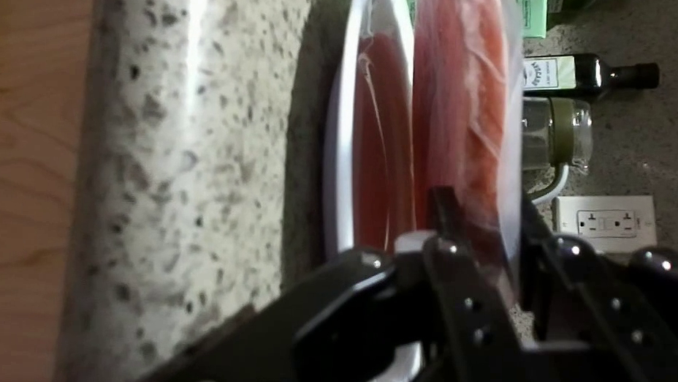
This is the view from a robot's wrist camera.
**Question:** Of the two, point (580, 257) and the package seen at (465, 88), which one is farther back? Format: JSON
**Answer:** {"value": "package seen at (465, 88)"}

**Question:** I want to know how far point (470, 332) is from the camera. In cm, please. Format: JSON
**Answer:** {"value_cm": 9.0}

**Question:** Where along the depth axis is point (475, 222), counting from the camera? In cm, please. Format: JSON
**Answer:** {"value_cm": 15.0}

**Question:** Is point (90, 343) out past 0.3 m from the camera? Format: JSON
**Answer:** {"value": false}

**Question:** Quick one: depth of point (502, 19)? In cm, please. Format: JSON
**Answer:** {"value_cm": 15.7}

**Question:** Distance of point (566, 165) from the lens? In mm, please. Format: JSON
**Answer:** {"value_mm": 617}

